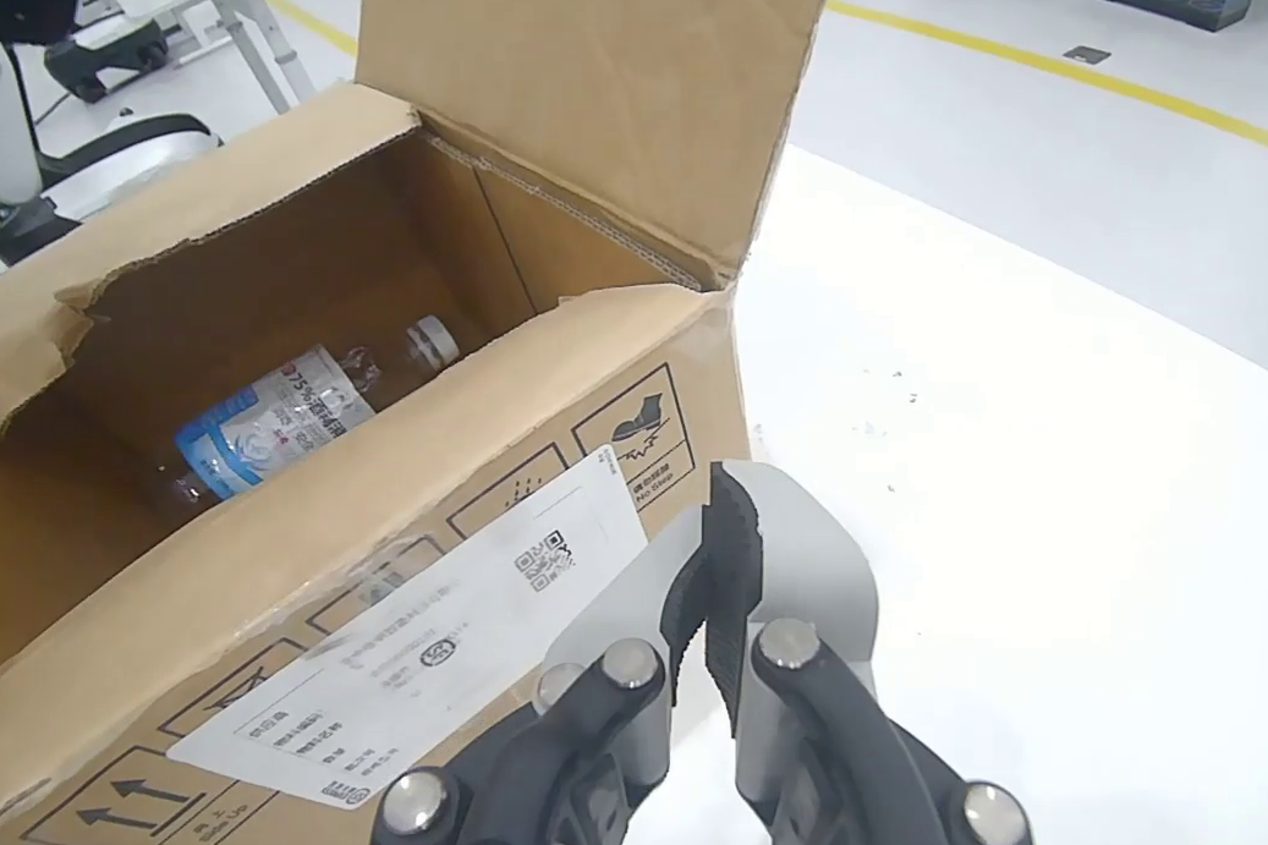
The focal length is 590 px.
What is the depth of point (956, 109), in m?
1.673
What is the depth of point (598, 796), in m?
0.078
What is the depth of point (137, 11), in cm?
125.8
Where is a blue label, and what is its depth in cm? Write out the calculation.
Location: (275, 417)
Edge pixels: (193, 471), (347, 379)
Span in pixels = √((347 − 193)² + (471 − 379)²) = 179 px
Physical span ≈ 8.4 cm
Depth = focal length × physical span ÷ span in pixels = 590 × 8.4 ÷ 179 = 27.7 cm
